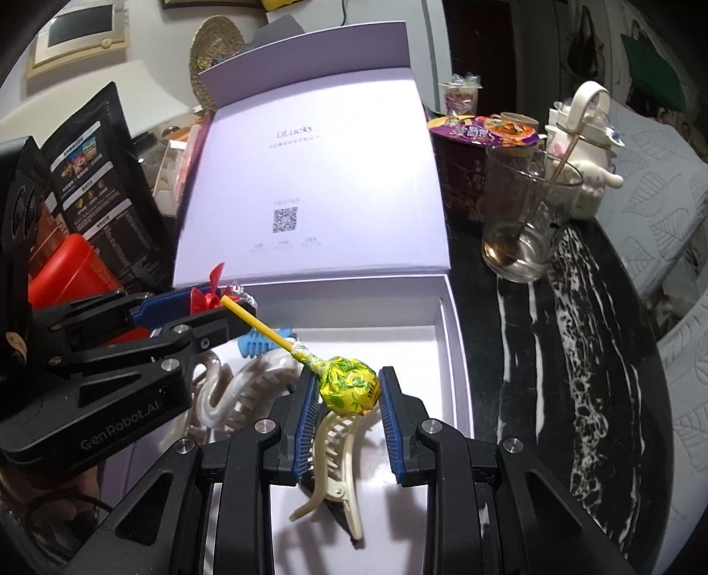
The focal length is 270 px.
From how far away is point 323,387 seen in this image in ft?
0.34

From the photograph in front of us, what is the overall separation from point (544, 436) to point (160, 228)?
40.0cm

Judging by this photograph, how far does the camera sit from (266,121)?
0.21 m

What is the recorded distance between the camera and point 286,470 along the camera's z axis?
0.06m

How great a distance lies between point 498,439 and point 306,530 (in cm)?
13.5

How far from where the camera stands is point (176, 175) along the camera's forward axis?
23.7 cm

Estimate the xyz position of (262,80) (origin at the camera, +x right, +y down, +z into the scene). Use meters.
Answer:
(-0.093, -0.239, 0.211)

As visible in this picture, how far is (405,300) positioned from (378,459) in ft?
0.35

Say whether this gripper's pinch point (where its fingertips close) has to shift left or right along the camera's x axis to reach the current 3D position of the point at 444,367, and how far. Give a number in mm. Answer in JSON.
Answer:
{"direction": "right", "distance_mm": 61}

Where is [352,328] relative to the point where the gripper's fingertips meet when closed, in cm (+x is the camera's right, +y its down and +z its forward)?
(0.2, -1.5, 8.4)

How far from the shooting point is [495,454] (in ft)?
0.21

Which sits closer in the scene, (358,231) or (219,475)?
(219,475)

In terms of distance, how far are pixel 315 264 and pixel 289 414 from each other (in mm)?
115

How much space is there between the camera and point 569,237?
0.25 m

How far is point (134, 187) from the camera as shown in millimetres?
199

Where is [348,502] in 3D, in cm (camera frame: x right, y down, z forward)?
(0.0, 9.7, 10.7)

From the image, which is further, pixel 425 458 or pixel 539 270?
pixel 539 270

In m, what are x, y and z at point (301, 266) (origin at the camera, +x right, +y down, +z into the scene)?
(-0.032, -0.024, 0.182)

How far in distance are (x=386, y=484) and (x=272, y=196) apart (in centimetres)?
21.6

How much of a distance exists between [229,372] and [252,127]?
0.22 metres

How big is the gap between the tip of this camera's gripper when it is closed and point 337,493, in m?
0.06

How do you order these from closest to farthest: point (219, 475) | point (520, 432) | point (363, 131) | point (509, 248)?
point (219, 475), point (520, 432), point (363, 131), point (509, 248)

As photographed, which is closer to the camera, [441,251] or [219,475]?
[219,475]

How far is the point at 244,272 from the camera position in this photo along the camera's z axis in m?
0.19

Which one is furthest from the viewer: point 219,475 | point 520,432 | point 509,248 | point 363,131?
point 509,248

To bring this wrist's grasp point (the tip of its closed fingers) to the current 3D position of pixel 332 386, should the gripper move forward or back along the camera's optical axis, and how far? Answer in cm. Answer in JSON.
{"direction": "back", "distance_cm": 2.6}

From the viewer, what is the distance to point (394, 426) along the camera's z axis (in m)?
0.08
